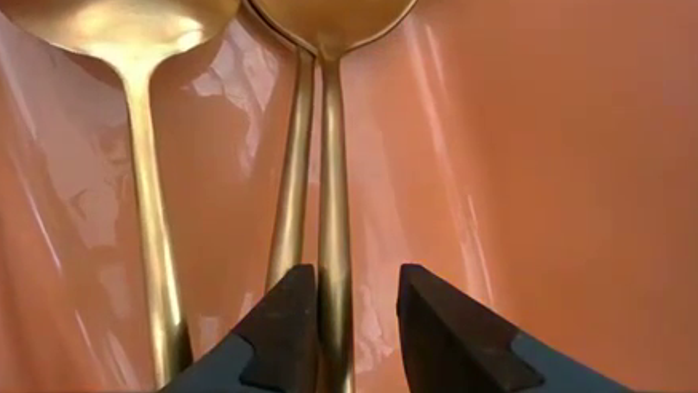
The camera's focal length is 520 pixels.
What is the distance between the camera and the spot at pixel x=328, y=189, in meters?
Approximately 0.114 m.
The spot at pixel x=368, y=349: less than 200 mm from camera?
yes
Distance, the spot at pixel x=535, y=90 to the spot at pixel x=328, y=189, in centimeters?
They're about 5.3 cm apart.
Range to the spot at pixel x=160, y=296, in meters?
The spot at pixel x=160, y=296 sits about 0.089 m away.
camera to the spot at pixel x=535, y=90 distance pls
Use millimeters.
Approximately 123 mm.
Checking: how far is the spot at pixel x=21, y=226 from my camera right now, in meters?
That's 0.116 m.
